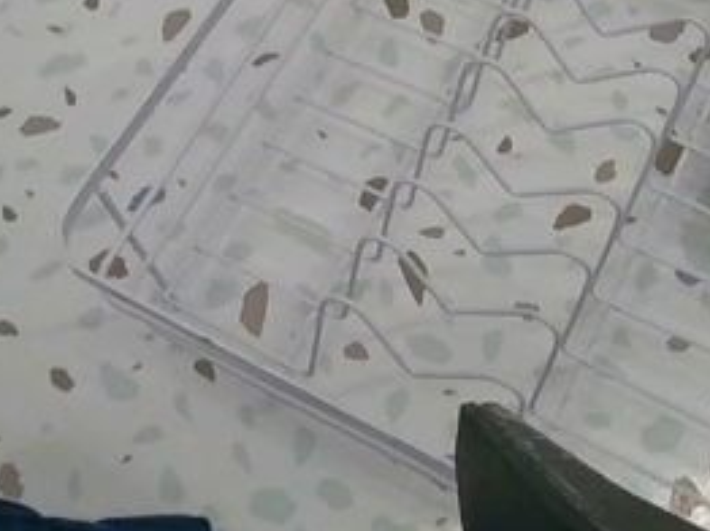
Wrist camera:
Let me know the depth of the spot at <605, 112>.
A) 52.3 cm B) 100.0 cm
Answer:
A) 52.3 cm
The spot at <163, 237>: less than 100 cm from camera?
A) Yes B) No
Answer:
A) Yes
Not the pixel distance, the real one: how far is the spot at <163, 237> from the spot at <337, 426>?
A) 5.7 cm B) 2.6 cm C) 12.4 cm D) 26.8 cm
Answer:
C) 12.4 cm
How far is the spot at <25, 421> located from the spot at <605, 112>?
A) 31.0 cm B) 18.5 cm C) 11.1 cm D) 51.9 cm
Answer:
A) 31.0 cm
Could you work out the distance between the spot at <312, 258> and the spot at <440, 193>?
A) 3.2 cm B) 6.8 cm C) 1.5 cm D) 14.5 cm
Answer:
B) 6.8 cm
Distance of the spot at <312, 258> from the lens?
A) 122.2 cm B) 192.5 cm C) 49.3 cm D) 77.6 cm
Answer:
C) 49.3 cm
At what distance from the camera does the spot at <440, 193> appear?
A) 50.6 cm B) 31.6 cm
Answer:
A) 50.6 cm
